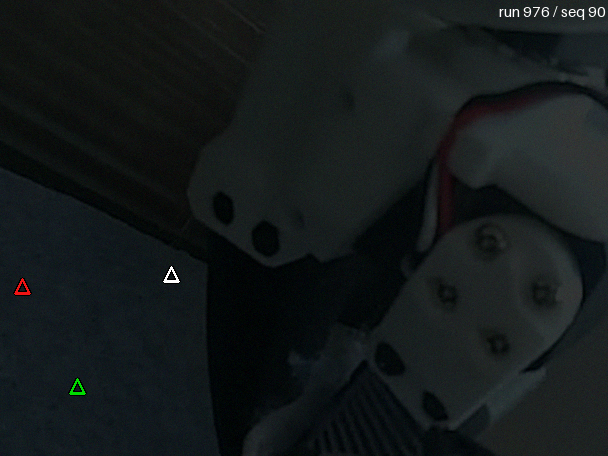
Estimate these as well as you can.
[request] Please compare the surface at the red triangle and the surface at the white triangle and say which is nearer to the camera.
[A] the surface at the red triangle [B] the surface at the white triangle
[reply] A
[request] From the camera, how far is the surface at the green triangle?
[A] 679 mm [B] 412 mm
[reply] B
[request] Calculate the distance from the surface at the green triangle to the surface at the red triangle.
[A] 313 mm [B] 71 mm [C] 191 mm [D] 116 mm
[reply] B
